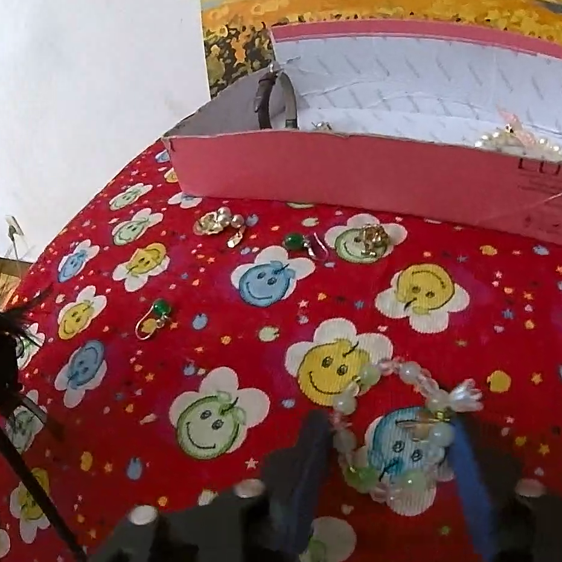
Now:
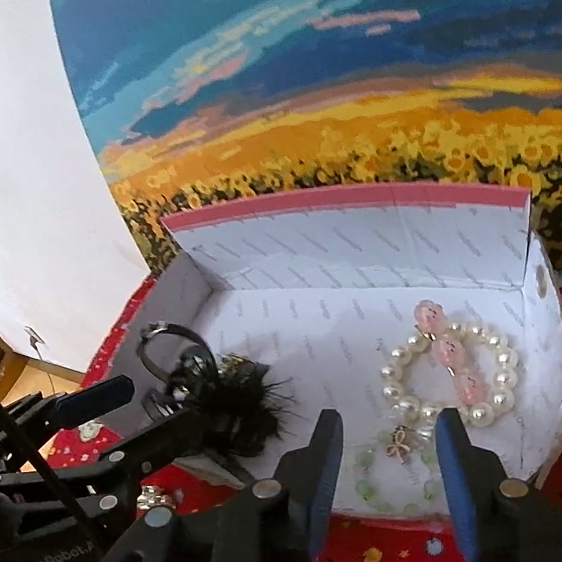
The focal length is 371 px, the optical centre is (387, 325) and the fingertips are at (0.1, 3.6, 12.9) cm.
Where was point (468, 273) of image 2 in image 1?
[528, 115]
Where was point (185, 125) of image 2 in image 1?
out of view
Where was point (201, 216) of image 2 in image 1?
[315, 29]
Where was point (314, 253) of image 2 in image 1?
[407, 77]
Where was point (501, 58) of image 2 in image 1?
out of view
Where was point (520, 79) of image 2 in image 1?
out of view
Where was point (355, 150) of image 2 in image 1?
[459, 14]
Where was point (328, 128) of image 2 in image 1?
out of view
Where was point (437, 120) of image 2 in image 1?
[524, 9]
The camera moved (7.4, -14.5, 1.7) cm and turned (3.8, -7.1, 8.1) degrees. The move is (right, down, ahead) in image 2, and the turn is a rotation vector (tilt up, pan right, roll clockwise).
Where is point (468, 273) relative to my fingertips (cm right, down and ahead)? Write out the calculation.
Same point in image 1: (528, 115)
Lens distortion: too large to triangulate
Depth ≈ 24.2 cm
Right of the camera ≈ 5.4 cm
Down from the camera ≈ -3.5 cm
Offset = (right, down, depth) − fingertips = (5.4, -3.5, 24.2) − (0.1, 3.6, 12.9) = (5.3, -7.1, 11.3) cm
Would closing now pinch that exact spot? no
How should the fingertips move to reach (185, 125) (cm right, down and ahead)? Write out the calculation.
Same point in image 1: out of view, so can't triangulate
Depth ≈ 22.3 cm
Right of the camera ≈ -15.6 cm
Down from the camera ≈ -15.4 cm
Offset = (right, down, depth) − fingertips = (-15.6, -15.4, 22.3) − (0.1, 3.6, 12.9) = (-15.7, -19.0, 9.4) cm
Would closing now pinch that exact spot? no
